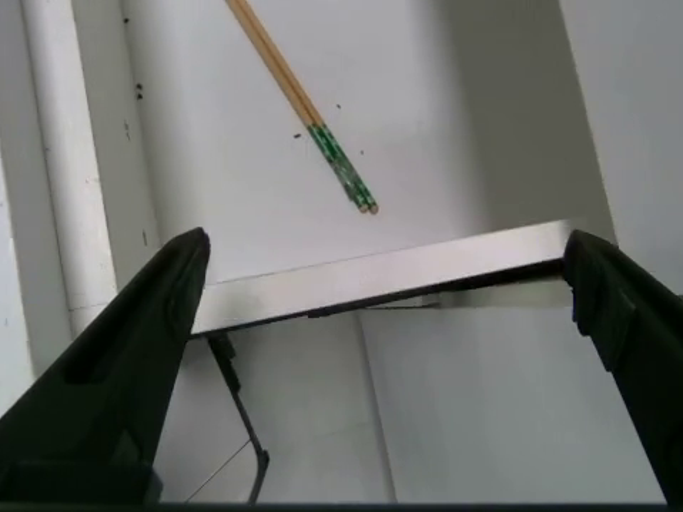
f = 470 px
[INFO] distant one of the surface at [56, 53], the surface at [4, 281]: The surface at [56, 53].
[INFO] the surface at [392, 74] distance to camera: 36.0cm.
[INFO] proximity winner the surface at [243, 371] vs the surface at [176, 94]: The surface at [176, 94].
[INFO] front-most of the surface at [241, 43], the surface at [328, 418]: The surface at [241, 43].
